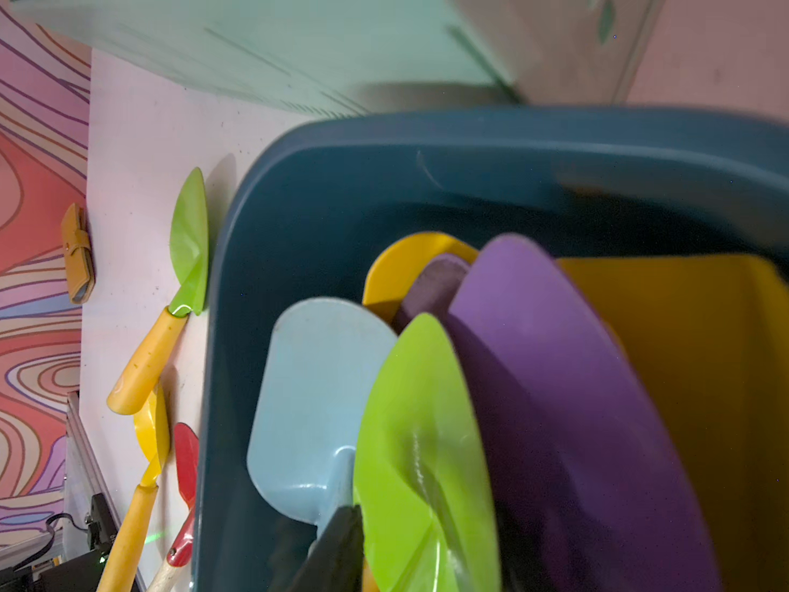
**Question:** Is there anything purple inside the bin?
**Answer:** Yes, there is something purple inside the bin.

**Question:** In the camera on the hand, the box located at column 546, row 133 is how much up or down from the gripper center line?
**Answer:** Looks like 3.4 inches up.

**Question:** Tell me the sideways offset of the box located at column 546, row 133 relative to the end effector.
**Answer:** Something like 0.6 inches right.

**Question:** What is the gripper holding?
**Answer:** It appears to be holding a bright green trowel-like tool.

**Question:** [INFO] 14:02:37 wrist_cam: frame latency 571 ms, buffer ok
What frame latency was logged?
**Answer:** The logged frame latency was 571 ms.

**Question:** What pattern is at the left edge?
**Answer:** There is a colourful pattern of wavy, swirling lines.

**Question:** how far away is the box located at column 546, row 133 from the camera in this shot
**Answer:** That's 2.0 inches.

